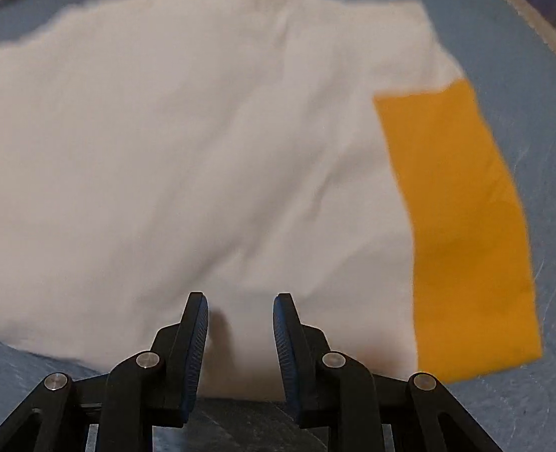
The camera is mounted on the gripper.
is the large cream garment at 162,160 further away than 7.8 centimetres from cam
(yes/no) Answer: yes
